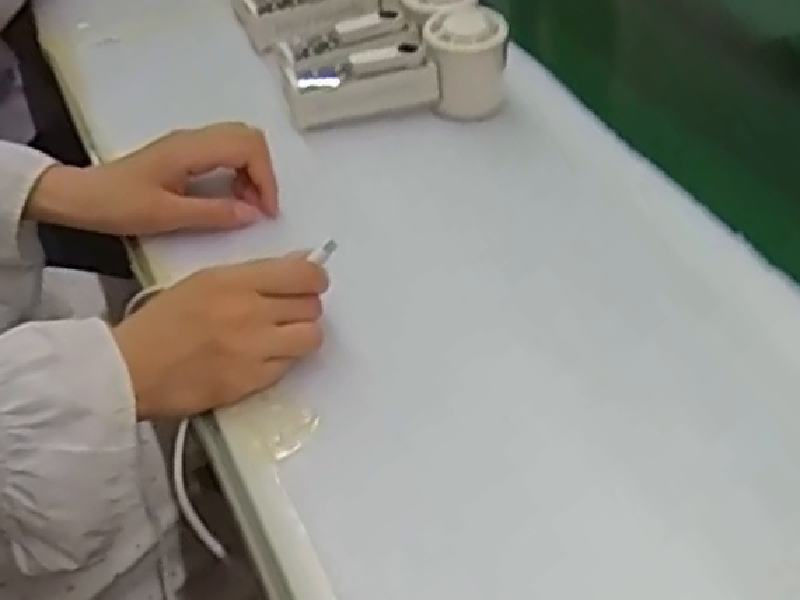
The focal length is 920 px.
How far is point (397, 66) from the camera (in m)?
0.617
